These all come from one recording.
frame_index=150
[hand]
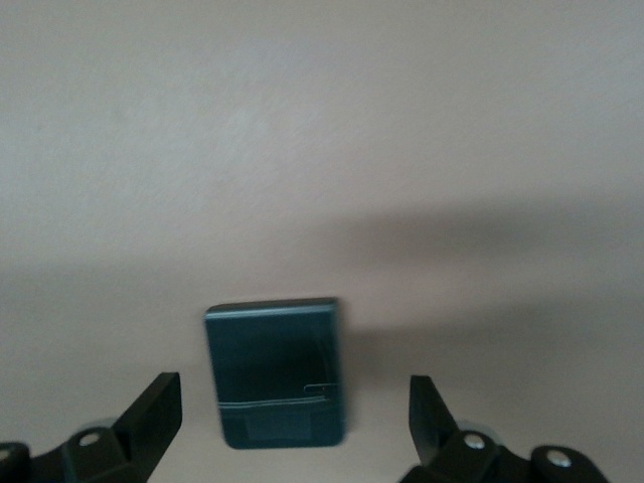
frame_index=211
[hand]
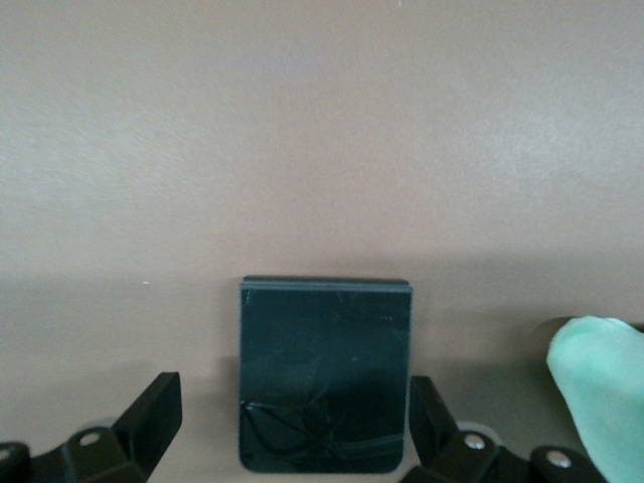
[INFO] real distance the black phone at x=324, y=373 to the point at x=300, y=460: 4 cm
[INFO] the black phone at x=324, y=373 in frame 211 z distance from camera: 16 cm
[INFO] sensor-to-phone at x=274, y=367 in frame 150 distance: 21 cm
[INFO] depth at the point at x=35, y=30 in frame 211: 16 cm
